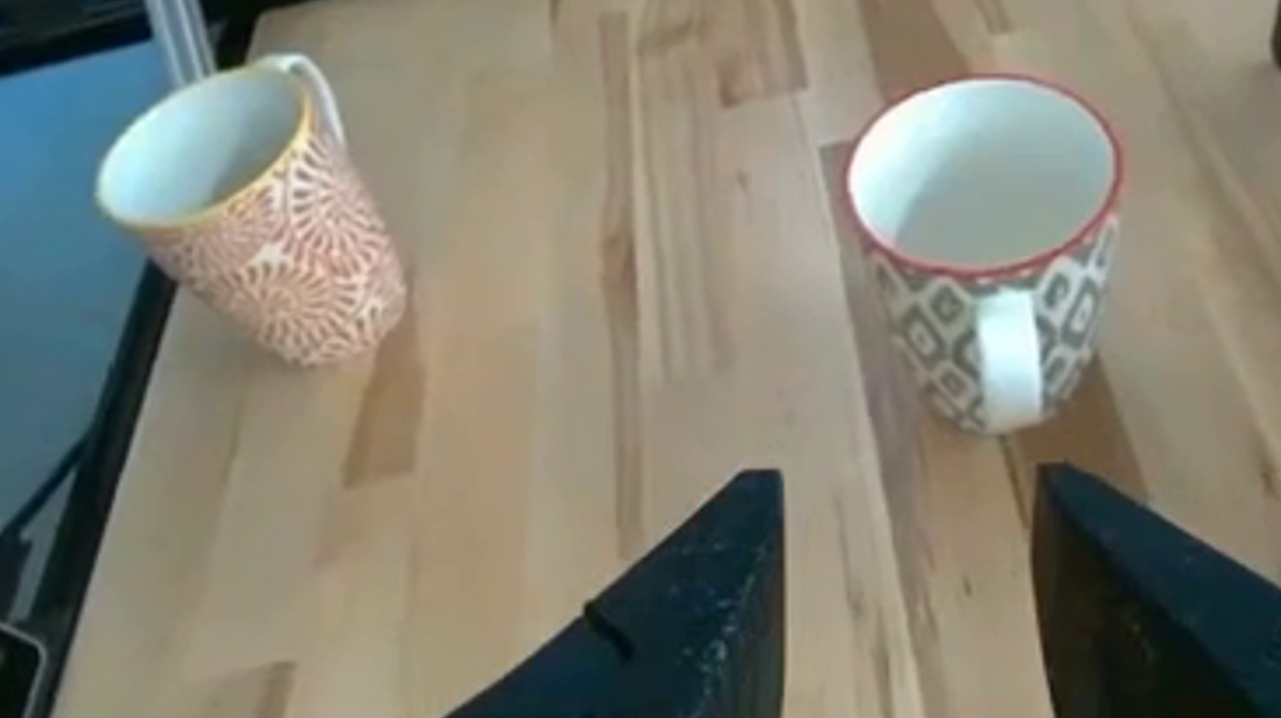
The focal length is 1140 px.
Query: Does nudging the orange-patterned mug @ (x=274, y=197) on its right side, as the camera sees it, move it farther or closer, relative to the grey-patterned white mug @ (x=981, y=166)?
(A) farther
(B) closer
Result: (A)
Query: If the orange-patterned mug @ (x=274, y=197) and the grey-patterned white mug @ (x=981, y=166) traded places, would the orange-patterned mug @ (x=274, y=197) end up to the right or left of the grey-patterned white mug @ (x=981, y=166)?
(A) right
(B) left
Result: (A)
